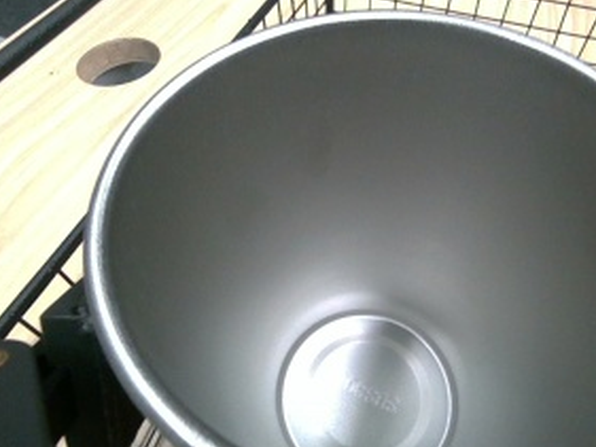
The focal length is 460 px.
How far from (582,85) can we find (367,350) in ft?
0.282

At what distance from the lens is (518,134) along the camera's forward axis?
82 mm

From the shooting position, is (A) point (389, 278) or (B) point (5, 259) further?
(B) point (5, 259)

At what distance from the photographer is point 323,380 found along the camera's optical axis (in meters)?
0.124

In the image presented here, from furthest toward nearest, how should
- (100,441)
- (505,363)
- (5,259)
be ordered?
(5,259)
(505,363)
(100,441)

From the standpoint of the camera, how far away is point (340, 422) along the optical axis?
0.383 feet

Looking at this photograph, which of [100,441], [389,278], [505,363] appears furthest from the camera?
[389,278]

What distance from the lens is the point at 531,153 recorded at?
82 millimetres

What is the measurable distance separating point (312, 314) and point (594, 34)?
28.1 centimetres

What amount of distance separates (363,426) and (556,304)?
58 mm

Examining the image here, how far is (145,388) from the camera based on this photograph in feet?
0.163

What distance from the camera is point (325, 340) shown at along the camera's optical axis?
12.9 centimetres

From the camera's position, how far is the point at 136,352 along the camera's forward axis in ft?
0.174

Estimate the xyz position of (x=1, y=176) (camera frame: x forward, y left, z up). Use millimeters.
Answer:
(237, 146, 23)

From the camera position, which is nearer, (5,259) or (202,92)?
(202,92)

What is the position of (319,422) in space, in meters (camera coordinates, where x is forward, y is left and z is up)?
(0.116, -0.006, -0.050)

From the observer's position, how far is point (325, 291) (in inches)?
4.96

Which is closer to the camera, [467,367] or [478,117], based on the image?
[478,117]

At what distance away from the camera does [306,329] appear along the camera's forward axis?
0.418 ft

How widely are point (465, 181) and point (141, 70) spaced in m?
0.244

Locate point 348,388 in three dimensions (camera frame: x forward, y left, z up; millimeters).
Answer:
(123, -14, -44)

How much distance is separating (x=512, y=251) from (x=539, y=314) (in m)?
0.014

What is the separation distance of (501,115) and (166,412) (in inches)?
2.89
